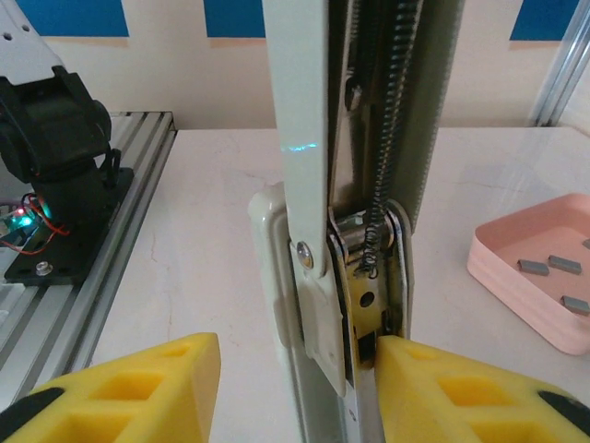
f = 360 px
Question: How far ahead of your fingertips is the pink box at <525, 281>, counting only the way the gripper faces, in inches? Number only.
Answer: 6.8

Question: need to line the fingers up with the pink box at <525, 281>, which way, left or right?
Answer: right

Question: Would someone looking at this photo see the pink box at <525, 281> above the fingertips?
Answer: yes

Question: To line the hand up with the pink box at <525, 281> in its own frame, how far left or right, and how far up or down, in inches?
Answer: right 7.3 / down 4.0

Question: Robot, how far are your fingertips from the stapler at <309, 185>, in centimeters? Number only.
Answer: 4.9

